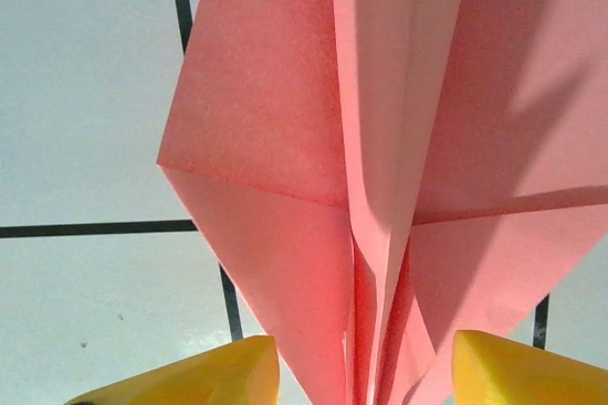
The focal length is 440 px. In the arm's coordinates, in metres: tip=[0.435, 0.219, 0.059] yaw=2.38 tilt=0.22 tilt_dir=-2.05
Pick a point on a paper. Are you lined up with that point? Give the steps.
Paper: pixel (396, 153)
Going straight down, the gripper lands at: (366, 319)
Error right in the image ≈ 0.006 m
Error up in the image ≈ 0.044 m
Image right, in the arm's axes = (cos(yaw), sin(yaw)) = (cos(2.38), sin(2.38)) = (-0.724, 0.690)
Image up, in the arm's axes = (-sin(yaw), cos(yaw)) = (-0.690, -0.724)
Move = error right * image right + error up * image up = 0.006 * (-0.724, 0.690) + 0.044 * (-0.690, -0.724) = (-0.035, -0.028) m
Target = tip + move = (0.435, 0.219) + (-0.035, -0.028) = (0.400, 0.191) m
Length of the move = sqrt((-0.035)^2 + (-0.028)^2) = 0.045 m
Lined up (within 0.02 m)? 0.045 >= 0.02, so no
